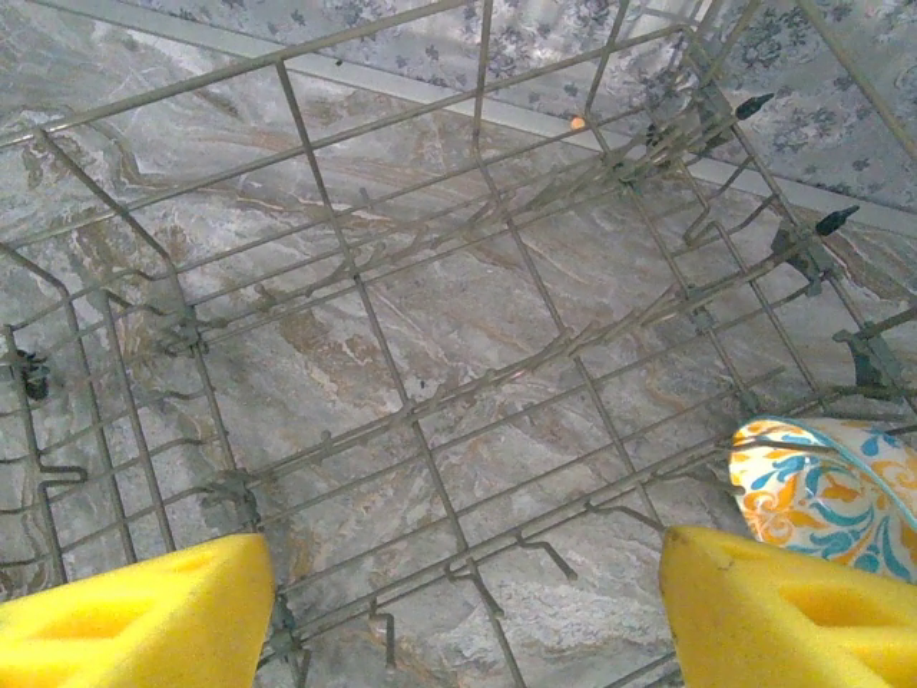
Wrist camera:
Prompt: How far does the TCP still need to travel forward to reach the level of the patterned bowl near <836, 498>, in centimeters?
Response: 17.8 cm

Prompt: what sideways move puts the gripper in line with the patterned bowl near <836, 498>, in centimeters?
Response: right 21.3 cm

